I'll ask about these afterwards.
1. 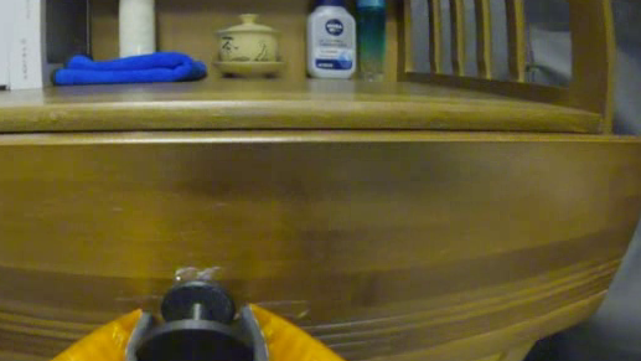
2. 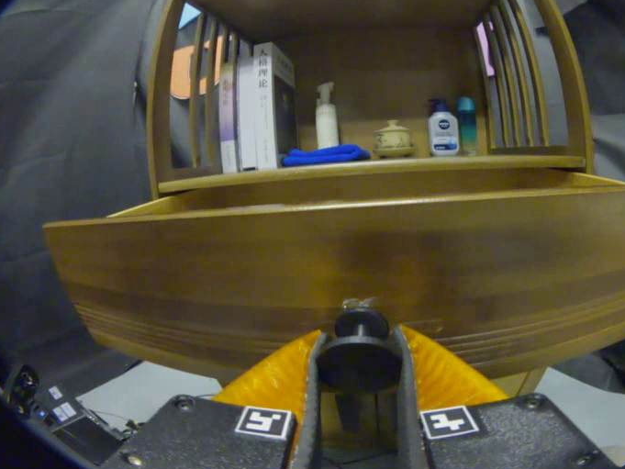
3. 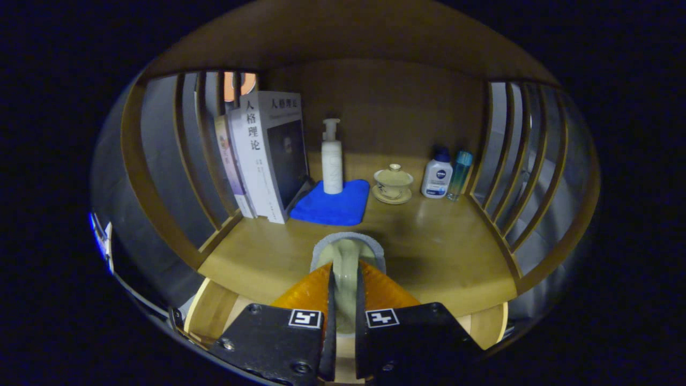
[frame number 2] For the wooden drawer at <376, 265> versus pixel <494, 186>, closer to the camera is the wooden drawer at <376, 265>.
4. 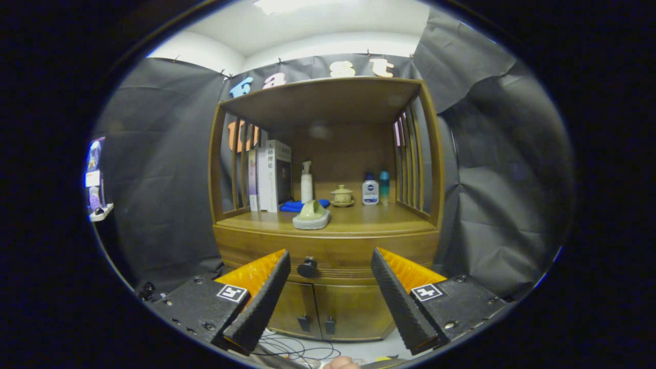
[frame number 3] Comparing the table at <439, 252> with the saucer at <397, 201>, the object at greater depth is the saucer.
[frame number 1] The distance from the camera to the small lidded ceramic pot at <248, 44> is 407 mm.
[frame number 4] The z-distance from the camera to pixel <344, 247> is 301 mm.
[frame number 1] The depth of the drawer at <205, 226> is 130 mm.
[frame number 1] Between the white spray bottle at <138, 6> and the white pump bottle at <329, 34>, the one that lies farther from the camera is the white pump bottle.
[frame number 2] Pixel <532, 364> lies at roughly 136 mm from the camera.
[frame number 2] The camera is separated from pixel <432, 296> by 132 mm.
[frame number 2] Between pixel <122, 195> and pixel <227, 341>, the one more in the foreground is pixel <227, 341>.
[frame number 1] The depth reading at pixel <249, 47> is 408 mm.
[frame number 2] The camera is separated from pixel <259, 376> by 101 mm.
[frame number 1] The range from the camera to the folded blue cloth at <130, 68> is 320 mm.
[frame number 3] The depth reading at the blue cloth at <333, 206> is 313 mm.
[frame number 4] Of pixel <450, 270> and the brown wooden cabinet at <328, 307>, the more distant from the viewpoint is pixel <450, 270>.
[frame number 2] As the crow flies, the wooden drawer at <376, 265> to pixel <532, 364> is 141 mm.
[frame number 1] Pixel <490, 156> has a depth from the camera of 152 mm.
